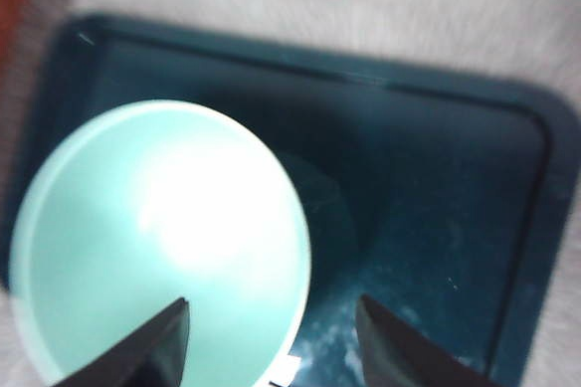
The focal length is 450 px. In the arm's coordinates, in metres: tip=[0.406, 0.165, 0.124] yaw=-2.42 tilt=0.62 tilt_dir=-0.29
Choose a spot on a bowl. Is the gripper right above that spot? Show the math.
Bowl: pixel (158, 255)
Where the gripper would land: (306, 302)
Error right in the image ≈ -0.088 m
Error up in the image ≈ 0.017 m
Image right, in the arm's axes = (cos(yaw), sin(yaw)) = (cos(-2.42), sin(-2.42)) = (-0.751, -0.661)
Image up, in the arm's axes = (-sin(yaw), cos(yaw)) = (0.661, -0.751)
Move = error right · image right + error up · image up = -0.088 · (-0.751, -0.661) + 0.017 · (0.661, -0.751) = (0.077, 0.045) m
New position = tip + move = (0.406, 0.165) + (0.077, 0.045) = (0.483, 0.210) m
Length of the move = √(0.077² + 0.045²) = 0.089 m
Lined up (within 0.02 m)? 0.089 ≥ 0.02, so no
